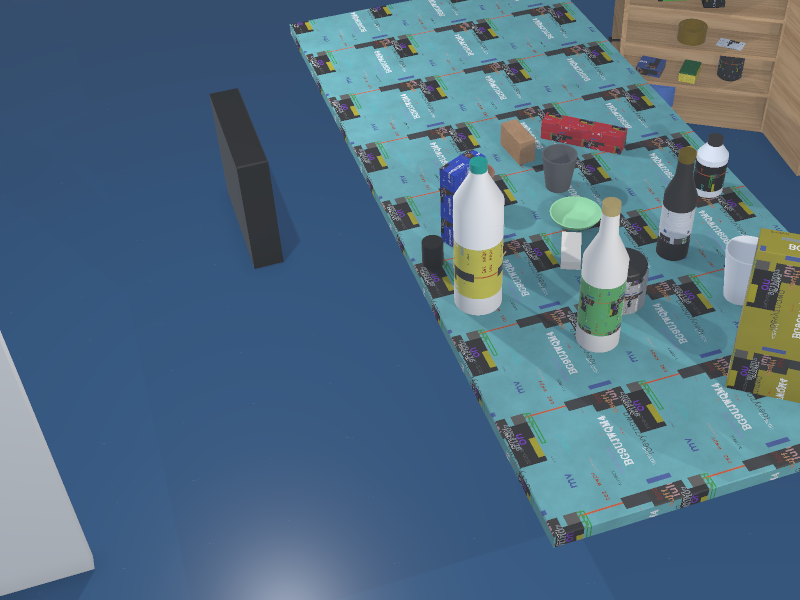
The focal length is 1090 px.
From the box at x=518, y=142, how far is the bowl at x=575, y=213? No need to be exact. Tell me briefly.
The 3D distance between the box at x=518, y=142 and the bowl at x=575, y=213 comes to 0.2 metres.
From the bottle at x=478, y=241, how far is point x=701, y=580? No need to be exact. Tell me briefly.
The 3D distance between the bottle at x=478, y=241 and point x=701, y=580 comes to 1.1 metres.
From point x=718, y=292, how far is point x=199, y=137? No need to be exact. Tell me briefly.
The 3D distance between point x=718, y=292 and point x=199, y=137 comes to 2.3 metres.
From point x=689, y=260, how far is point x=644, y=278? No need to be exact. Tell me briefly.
The 3D distance between point x=689, y=260 and point x=644, y=278 comes to 0.2 metres.
